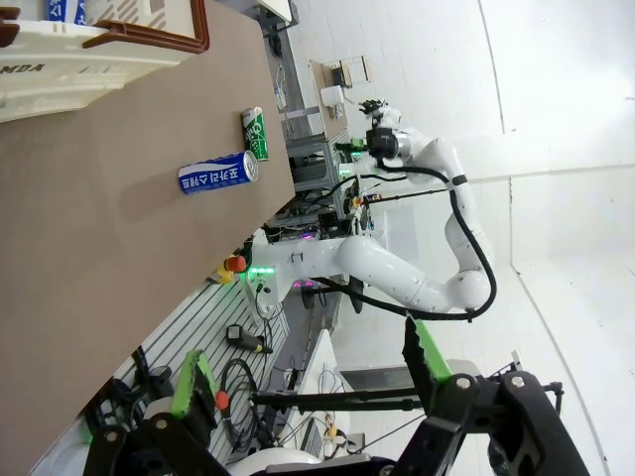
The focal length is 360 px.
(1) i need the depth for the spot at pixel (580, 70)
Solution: ~2.92m.
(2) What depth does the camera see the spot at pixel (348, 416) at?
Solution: ~1.70m.
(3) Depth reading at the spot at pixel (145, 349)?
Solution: ~0.64m.
